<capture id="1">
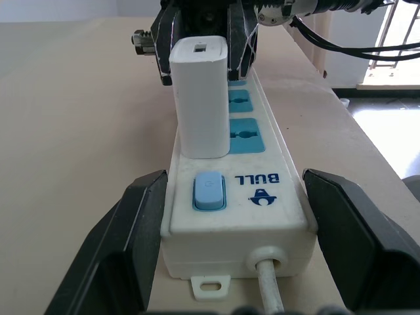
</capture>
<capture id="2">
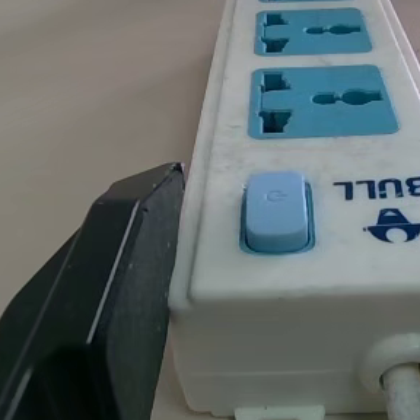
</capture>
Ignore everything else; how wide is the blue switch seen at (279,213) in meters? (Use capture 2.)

0.013 meters

